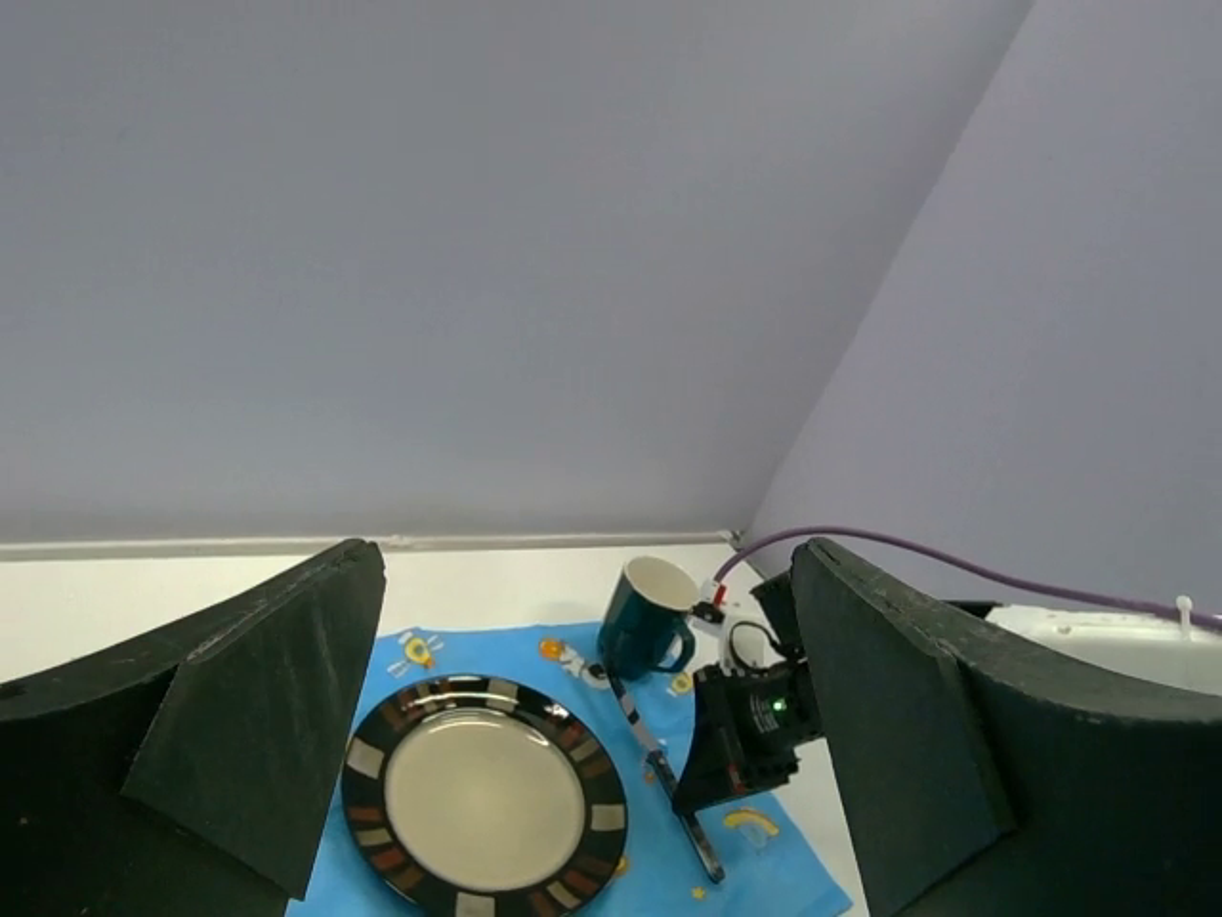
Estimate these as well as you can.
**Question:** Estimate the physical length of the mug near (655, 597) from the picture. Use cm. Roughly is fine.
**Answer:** 12 centimeters.

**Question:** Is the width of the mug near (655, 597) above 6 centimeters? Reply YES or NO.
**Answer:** YES.

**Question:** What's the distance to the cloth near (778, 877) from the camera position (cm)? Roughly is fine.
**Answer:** 62 centimeters.

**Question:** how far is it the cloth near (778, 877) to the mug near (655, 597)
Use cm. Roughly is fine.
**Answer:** 26 centimeters.

